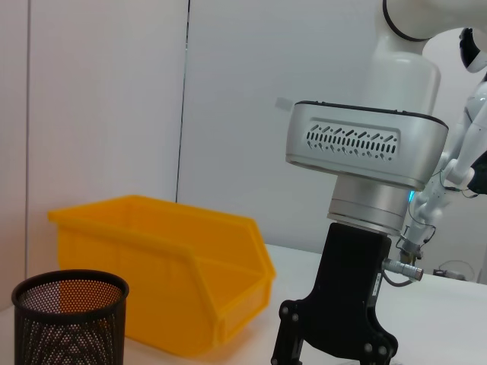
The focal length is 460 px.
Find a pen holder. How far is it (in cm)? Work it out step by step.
Pixel: (68, 319)
Edges: (14, 317), (125, 317)
Size in pixels = 125 - 14 = 111 px
Actual size ≈ 7.7 cm
Depth = focal length × actual size / size in pixels = 460 × 7.7 / 111 = 31.9 cm
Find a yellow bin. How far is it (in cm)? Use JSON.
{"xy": [163, 274], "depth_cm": 44.6}
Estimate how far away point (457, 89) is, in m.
2.279
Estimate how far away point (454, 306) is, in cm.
65.8
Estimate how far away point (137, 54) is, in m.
0.722
